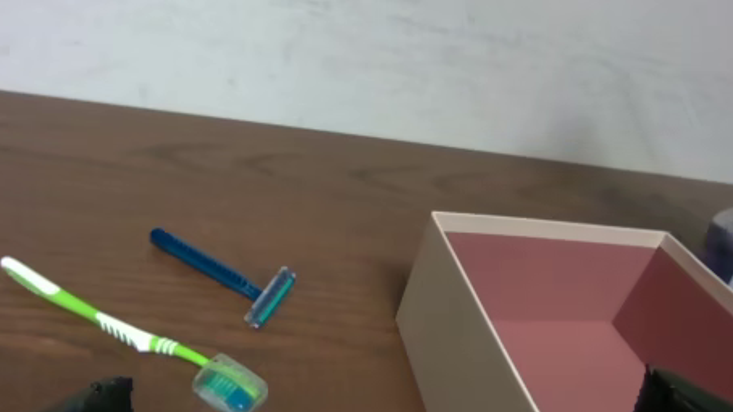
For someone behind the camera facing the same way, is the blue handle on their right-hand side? No.
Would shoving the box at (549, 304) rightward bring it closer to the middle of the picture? No.
